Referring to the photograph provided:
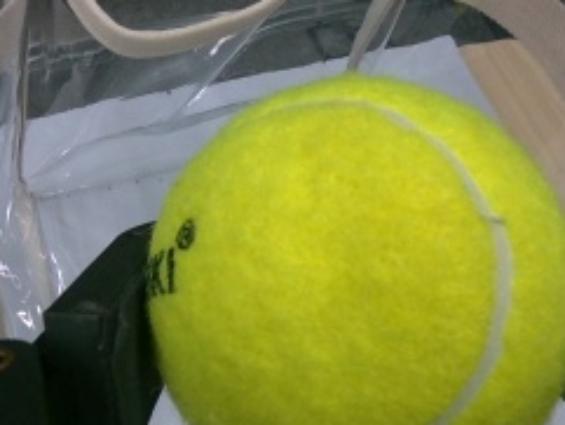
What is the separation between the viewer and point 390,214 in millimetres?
60

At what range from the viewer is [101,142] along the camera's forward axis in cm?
35.1

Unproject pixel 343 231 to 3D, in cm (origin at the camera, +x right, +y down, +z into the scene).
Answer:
(0.7, 0.2, 6.1)

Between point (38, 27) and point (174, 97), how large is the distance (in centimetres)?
16.4

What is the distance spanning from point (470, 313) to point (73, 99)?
1.157 feet

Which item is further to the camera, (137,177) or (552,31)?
(137,177)

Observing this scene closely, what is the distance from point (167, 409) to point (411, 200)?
0.267 metres

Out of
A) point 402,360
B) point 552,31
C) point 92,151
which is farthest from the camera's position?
point 92,151

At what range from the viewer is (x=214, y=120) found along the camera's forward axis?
1.211 ft

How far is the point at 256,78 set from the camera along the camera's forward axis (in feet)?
1.272

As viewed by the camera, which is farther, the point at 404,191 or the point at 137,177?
the point at 137,177

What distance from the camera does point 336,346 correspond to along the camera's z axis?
0.195 feet

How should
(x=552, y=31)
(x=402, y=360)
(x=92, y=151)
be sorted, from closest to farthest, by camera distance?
(x=402, y=360) → (x=552, y=31) → (x=92, y=151)

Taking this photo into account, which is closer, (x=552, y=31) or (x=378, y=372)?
(x=378, y=372)

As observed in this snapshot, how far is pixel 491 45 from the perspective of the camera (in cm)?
45.9

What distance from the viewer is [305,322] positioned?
0.060 metres

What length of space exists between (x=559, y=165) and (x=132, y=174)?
334 mm

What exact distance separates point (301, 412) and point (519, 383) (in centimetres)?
2.6

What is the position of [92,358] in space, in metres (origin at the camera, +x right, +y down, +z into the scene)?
(-0.025, 0.019, 0.068)

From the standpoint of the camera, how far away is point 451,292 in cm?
5.8

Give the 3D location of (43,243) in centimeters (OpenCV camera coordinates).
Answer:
(-15.0, 1.9, 32.6)

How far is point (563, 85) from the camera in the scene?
0.232m

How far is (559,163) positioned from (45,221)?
39.0 centimetres
